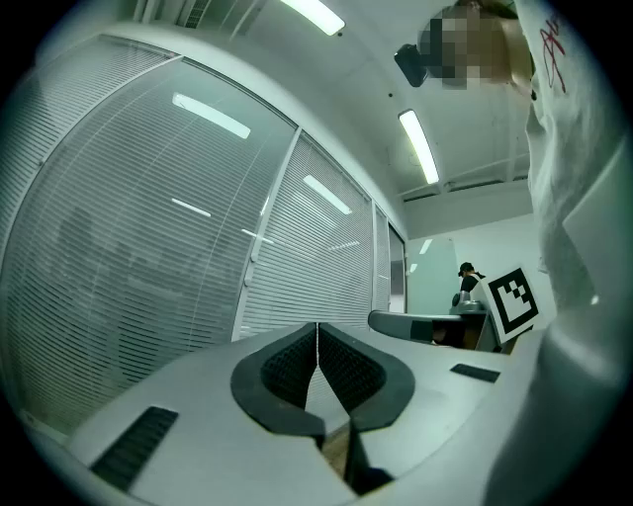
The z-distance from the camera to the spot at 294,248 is 2.7ft.
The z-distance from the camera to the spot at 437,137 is 6.0ft.
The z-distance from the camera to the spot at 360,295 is 4.0ft.
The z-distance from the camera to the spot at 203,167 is 1.8ft.
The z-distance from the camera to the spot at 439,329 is 0.4ft.
